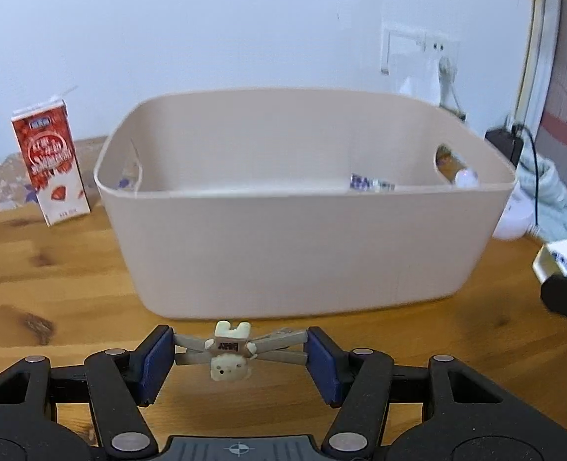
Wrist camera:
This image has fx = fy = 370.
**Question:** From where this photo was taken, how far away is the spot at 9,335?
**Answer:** about 0.232 m

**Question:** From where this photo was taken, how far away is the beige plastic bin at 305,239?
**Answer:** about 0.208 m

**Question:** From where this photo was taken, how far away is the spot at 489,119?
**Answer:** about 0.725 m

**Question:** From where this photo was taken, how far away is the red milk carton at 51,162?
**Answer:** about 0.317 m

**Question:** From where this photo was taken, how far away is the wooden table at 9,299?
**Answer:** about 0.262 m

